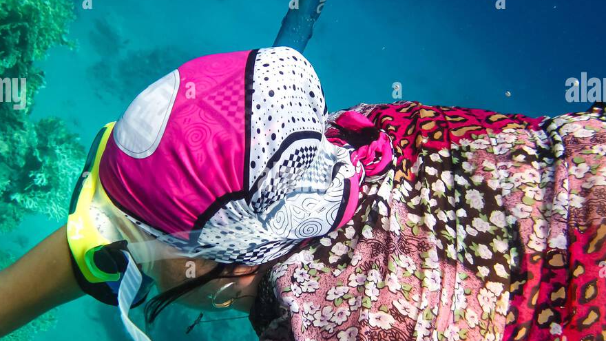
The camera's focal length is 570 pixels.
dist the pink and white head scarf at 238,157 to the snorkel at 145,127? Answer: Roughly 8 cm
Find the distance between the diving mask at 109,242 and the camera. Answer: Roughly 49 cm
Give the depth of the snorkel at 145,127 relative to the camera. Answer: Roughly 45 cm
